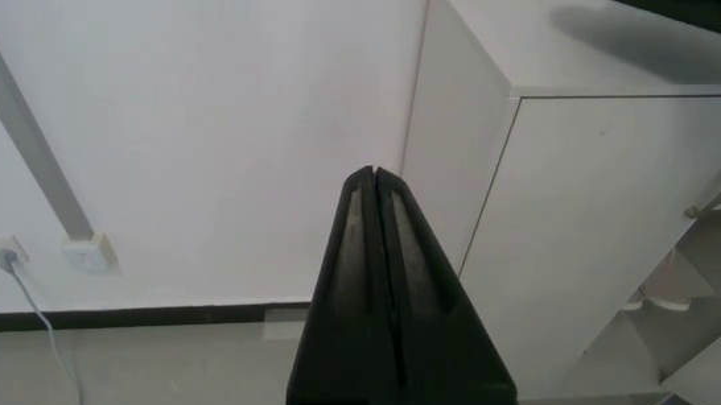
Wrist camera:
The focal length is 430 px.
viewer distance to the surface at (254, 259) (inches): 31.0
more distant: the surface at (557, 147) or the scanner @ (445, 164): Not found
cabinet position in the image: (579, 234)
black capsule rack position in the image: Black capsule rack not visible
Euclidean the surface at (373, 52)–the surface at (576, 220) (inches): 12.1
